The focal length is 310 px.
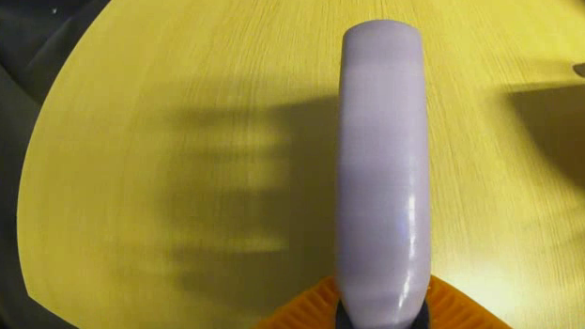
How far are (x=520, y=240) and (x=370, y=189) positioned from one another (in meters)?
0.141

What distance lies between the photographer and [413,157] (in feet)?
0.347

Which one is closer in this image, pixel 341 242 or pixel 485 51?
pixel 341 242

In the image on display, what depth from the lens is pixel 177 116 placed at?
24.5cm

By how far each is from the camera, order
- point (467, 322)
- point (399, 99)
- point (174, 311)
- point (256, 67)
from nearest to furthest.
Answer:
point (467, 322) → point (399, 99) → point (174, 311) → point (256, 67)

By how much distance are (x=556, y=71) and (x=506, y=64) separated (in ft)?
0.208

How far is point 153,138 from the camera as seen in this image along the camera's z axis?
240 millimetres

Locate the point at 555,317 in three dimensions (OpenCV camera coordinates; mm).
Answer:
(169, 134, 124)

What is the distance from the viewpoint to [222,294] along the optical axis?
0.594 ft

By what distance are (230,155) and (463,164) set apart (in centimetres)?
16.9

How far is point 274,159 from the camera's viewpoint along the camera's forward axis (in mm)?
214

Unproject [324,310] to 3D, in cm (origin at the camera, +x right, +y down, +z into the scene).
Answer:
(0.9, 6.7, 10.8)

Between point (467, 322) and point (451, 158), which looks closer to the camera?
point (467, 322)

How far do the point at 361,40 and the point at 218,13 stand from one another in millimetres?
250

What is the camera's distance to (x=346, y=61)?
0.123 meters

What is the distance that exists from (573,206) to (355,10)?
0.964 feet

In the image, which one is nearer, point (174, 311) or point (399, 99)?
point (399, 99)

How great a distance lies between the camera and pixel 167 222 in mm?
208

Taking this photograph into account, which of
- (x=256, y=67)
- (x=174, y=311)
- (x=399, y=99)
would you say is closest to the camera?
(x=399, y=99)

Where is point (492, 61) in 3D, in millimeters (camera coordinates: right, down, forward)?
(180, -109, 217)

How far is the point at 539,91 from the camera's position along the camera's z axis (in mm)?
195

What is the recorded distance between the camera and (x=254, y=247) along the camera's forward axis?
19.1 centimetres

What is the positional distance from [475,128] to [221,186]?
19.6 cm
